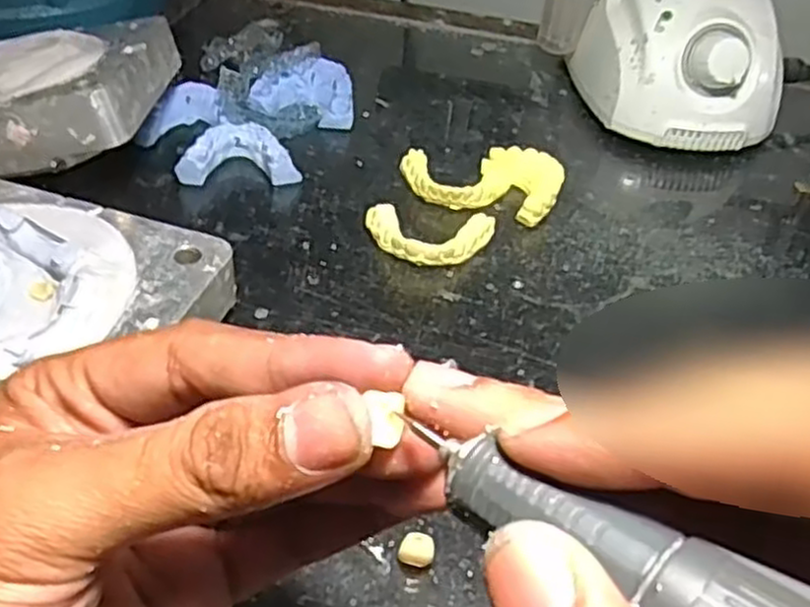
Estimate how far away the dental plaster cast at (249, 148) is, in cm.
40.7
